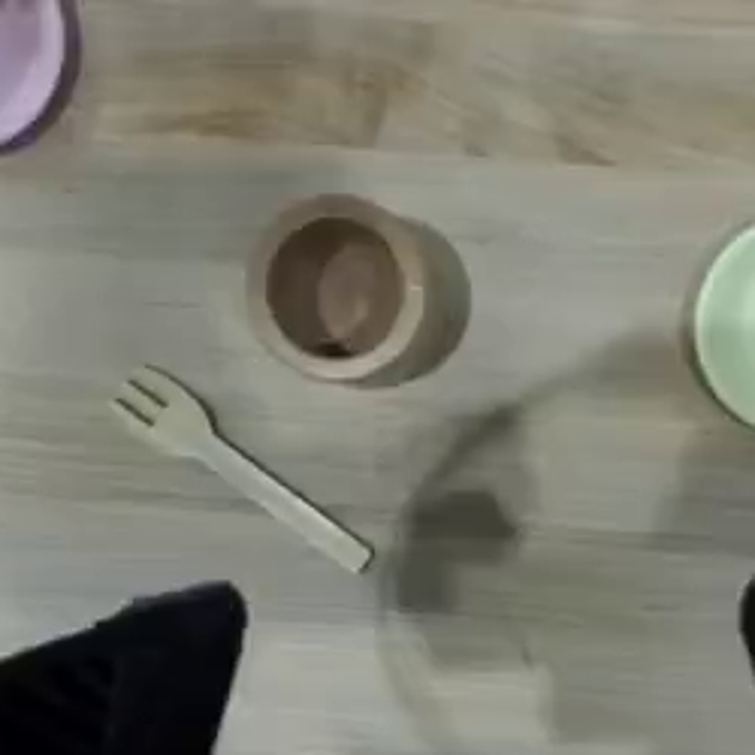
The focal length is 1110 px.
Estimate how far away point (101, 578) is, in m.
0.422
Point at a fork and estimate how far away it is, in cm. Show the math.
Location: (158, 409)
Edges: (123, 383), (367, 566)
Apparent size = sqrt((367 - 123)^2 + (566 - 383)^2) = 305 px
Actual size ≈ 11.5 cm
Distance = focal length * actual size / apparent size = 1110 * 11.5 / 305 = 41.9 cm
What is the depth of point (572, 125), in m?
0.398
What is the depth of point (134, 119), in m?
0.406
